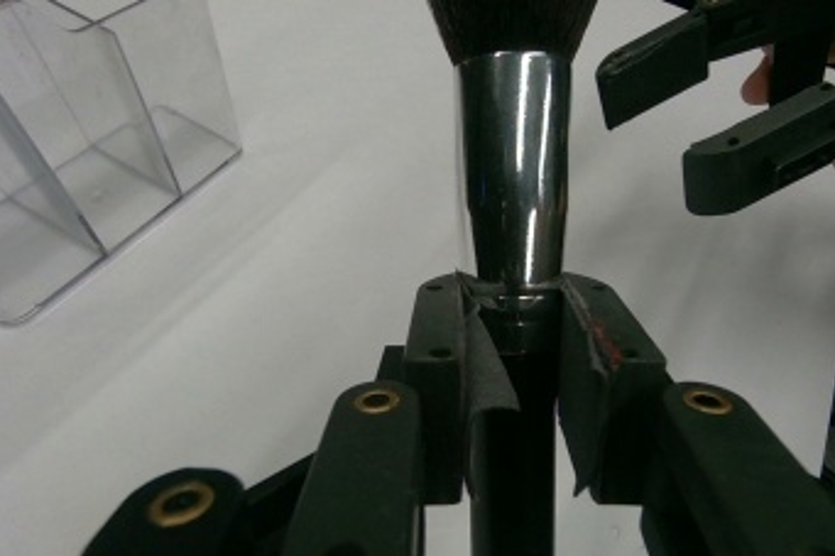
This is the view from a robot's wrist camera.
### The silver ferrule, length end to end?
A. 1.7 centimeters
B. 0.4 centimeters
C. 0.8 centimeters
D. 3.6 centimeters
D

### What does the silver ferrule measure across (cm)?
1.7 centimeters

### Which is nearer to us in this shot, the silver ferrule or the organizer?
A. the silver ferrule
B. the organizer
A

